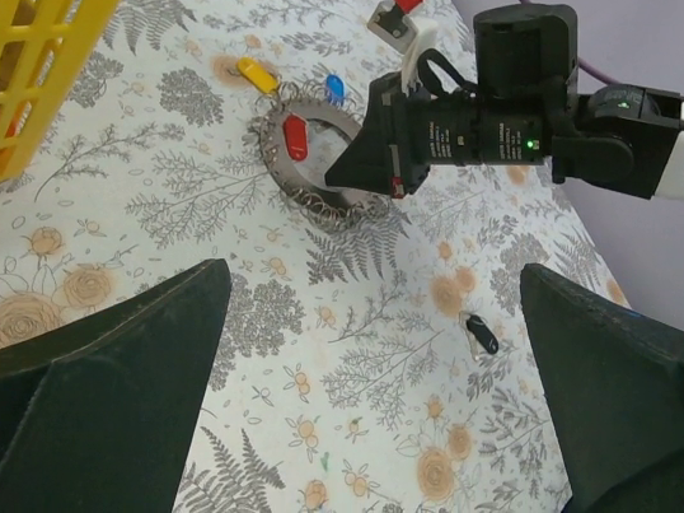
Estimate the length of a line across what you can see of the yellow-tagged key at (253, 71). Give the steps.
Physical size ≈ 4.4 cm
Edge pixels: (239, 59), (273, 89)
Apparent size = √((273 − 239)² + (89 − 59)²) = 45 px
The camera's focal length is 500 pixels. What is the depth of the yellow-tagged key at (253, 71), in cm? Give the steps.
Depth = focal length × physical size ÷ apparent size = 500 × 4.4 ÷ 45 = 48.9 cm
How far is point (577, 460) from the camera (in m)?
0.107
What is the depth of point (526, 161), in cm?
38.7
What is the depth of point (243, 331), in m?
0.374
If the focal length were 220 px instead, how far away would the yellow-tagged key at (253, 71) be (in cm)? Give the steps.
Depth = focal length × physical size ÷ apparent size = 220 × 4.4 ÷ 45 = 21.5 cm
